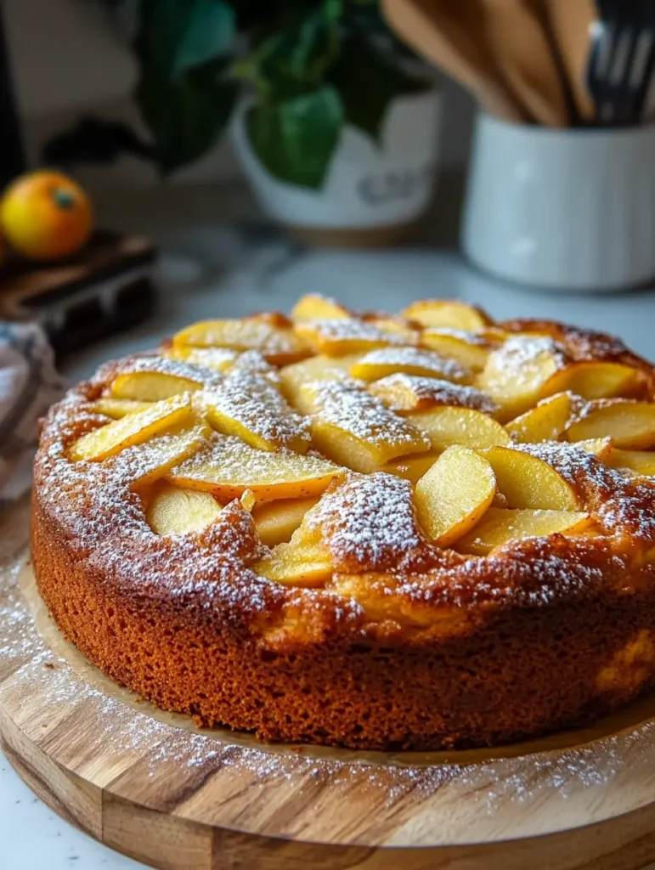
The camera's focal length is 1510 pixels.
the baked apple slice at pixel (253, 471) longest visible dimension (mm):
68
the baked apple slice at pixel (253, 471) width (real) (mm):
20
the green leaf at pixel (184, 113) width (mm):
70
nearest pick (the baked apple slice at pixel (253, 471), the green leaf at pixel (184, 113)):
baked apple slice
